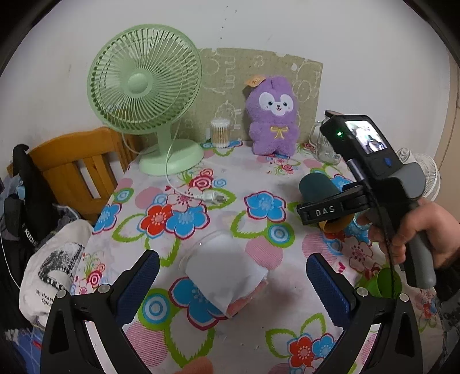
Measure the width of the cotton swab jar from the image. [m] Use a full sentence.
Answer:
The width of the cotton swab jar is 0.054 m.
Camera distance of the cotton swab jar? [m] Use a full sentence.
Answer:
In this image, the depth of the cotton swab jar is roughly 0.448 m.
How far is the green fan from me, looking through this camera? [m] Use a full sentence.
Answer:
By my estimate, the green fan is 0.220 m from the camera.
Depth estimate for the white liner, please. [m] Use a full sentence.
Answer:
The camera is separated from the white liner by 0.151 m.
